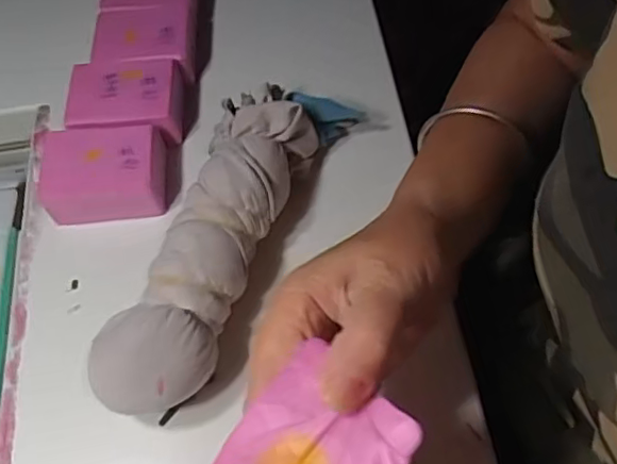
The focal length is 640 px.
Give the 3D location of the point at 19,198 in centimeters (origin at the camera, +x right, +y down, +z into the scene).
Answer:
(-19.3, -2.2, 42.7)

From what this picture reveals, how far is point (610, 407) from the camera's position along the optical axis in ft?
0.904

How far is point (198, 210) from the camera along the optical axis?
1.165 ft

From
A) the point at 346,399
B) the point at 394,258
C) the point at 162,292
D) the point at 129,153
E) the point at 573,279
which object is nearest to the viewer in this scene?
the point at 346,399

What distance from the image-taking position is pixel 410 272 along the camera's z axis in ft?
0.813

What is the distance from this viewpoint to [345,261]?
0.259 meters

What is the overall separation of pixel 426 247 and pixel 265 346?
0.076m

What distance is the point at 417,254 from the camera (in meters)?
0.255

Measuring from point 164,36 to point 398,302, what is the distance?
30.5 cm

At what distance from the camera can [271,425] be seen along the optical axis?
0.745ft

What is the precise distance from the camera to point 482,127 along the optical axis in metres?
0.344

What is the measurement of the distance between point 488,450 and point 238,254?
6.55 inches

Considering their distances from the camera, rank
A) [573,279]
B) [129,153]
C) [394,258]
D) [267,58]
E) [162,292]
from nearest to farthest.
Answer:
[394,258] < [573,279] < [162,292] < [129,153] < [267,58]

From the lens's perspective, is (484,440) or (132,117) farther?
(132,117)

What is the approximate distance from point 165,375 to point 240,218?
0.314 ft

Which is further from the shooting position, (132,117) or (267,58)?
(267,58)

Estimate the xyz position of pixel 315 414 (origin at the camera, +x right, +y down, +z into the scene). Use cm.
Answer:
(0.2, 6.5, 22.6)

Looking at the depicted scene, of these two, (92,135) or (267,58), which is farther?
(267,58)

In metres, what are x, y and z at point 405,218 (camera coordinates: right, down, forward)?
(0.042, -0.006, 0.278)

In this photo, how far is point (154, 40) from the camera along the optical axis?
0.449 meters

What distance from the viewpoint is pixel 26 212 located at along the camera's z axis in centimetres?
42.3

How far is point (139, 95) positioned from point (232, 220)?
12.7 cm

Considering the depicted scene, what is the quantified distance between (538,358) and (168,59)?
30.4 centimetres
